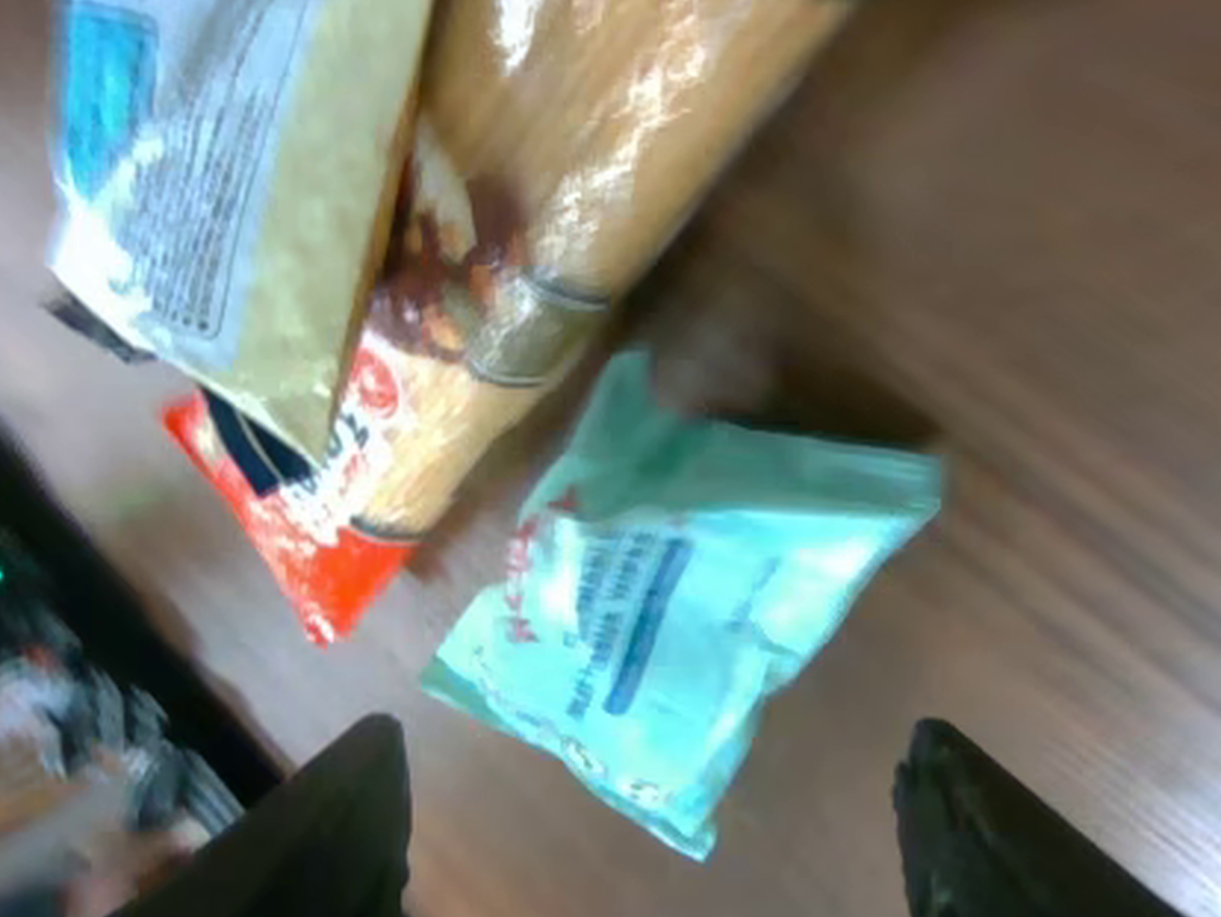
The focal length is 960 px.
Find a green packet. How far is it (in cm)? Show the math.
Pixel: (706, 535)
Opposite edges: (537, 484), (808, 656)
Apparent span = sqrt((808 - 537)^2 + (656 - 484)^2) = 321 px
True span: about 6.3 cm
Distance = focal length * true span / apparent span = 960 * 6.3 / 321 = 18.8 cm
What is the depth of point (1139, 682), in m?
0.167
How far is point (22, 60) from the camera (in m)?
0.346
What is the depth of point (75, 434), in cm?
43.7
